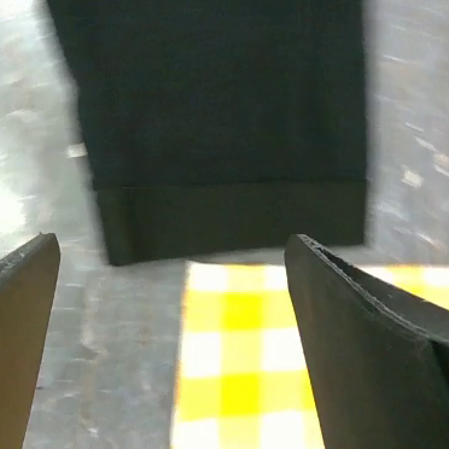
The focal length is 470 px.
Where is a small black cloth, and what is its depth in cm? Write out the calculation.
Position in the image: (208, 13)
Endpoints: (74, 80), (364, 77)
Size in the image = √((364 − 74)² + (80 − 77)²) = 290 px
Actual size ≈ 16.7 cm
Distance from the camera = focal length × actual size ÷ size in the image = 470 × 16.7 ÷ 290 = 27.1 cm
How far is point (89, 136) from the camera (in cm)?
24.5
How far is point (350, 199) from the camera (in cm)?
28.2
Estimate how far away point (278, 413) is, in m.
0.277
